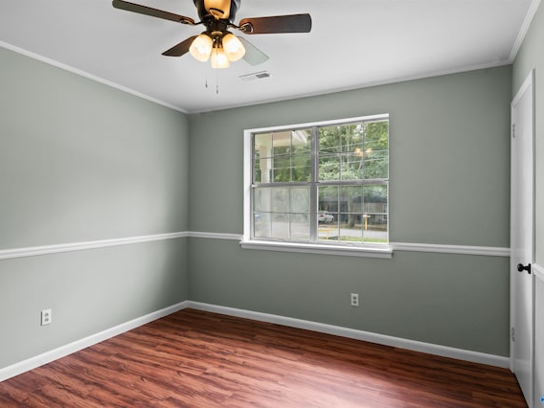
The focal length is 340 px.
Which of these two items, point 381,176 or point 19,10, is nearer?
point 19,10

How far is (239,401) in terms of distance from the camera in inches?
91.6

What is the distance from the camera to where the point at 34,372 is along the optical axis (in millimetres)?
2713

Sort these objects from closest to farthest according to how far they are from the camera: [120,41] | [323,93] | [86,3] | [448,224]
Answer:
[86,3]
[120,41]
[448,224]
[323,93]

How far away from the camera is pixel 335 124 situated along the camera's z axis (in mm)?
3691

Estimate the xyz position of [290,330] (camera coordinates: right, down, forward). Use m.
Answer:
(0.20, 1.37, 3.63)

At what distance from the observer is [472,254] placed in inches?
114

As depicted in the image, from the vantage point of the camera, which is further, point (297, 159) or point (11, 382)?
point (297, 159)

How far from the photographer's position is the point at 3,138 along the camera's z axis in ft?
8.52

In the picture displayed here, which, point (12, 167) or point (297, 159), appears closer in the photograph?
point (12, 167)

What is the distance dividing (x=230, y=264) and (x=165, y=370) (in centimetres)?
157

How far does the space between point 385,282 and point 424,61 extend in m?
2.01

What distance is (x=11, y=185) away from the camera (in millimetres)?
2637

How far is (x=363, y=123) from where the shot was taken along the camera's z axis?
353 cm

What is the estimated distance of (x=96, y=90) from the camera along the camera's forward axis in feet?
10.8

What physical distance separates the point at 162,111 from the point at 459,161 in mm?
3239

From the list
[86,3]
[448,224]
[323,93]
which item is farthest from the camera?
[323,93]

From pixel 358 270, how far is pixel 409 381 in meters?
1.08

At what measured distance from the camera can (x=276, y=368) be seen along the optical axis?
2812 millimetres

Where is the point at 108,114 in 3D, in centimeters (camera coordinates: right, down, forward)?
(-165, -91, 342)

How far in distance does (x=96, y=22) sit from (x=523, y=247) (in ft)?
11.0

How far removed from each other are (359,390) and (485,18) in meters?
2.69

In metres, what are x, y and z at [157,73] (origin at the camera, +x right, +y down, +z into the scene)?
(-1.06, -1.22, 3.14)
